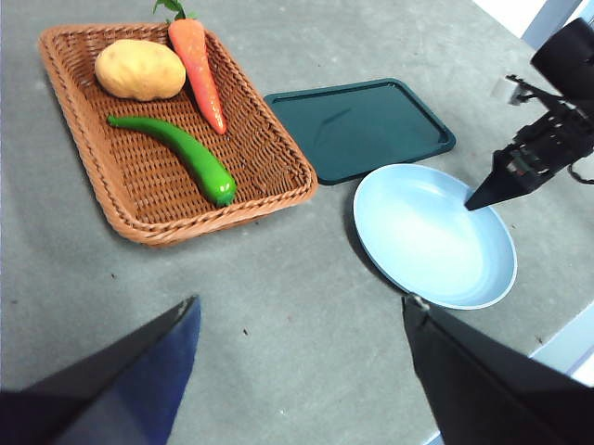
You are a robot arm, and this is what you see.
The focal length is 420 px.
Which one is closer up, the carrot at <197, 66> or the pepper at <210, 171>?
pepper

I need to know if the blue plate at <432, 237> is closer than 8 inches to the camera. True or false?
false

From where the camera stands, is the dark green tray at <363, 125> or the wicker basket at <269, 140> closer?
wicker basket

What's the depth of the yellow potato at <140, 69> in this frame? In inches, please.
17.5

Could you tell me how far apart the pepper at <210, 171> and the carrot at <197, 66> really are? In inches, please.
6.0

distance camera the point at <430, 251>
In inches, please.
19.2

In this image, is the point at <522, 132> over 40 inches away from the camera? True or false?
false

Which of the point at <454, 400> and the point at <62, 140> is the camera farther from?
point at <62, 140>

